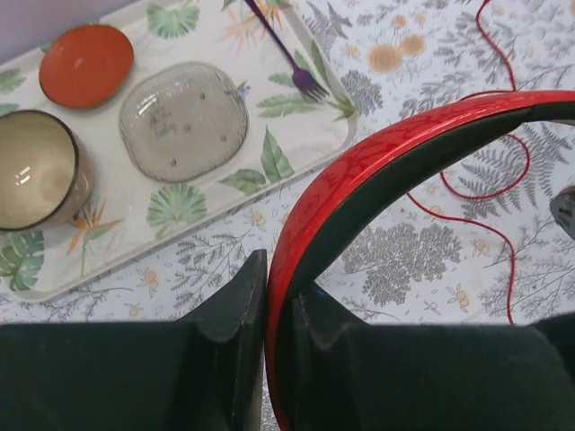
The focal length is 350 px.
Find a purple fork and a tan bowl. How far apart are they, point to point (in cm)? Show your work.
Purple fork: at (302, 78), depth ≈ 43.2 cm
Tan bowl: at (47, 171), depth ≈ 40.7 cm
Difference across the image ≈ 32.1 cm
Depth difference = 43.2 - 40.7 = 2.5 cm
Straight-line distance = √(difference across the image² + depth difference²) = √(32.1² + 2.5²) = 32.2 cm
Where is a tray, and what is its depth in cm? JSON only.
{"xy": [132, 213], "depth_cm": 40.9}
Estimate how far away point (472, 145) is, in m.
0.095
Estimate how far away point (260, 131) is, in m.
0.421
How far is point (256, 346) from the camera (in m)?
0.096
